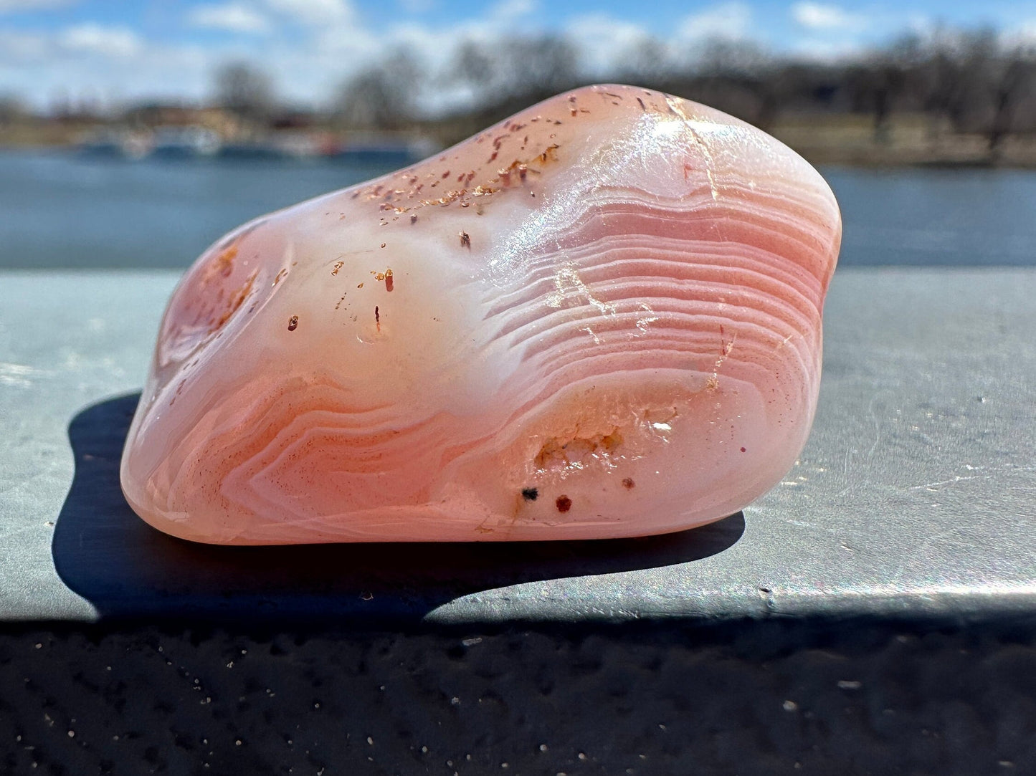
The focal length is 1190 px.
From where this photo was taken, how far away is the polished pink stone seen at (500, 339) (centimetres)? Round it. Close to 7 cm.
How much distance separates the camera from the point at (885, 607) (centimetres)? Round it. 6 cm or so.
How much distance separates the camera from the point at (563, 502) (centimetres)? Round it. Around 7 cm.
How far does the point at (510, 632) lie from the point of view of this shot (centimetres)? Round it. Close to 6 cm.
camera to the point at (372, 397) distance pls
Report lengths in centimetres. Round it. It's about 7 cm away.
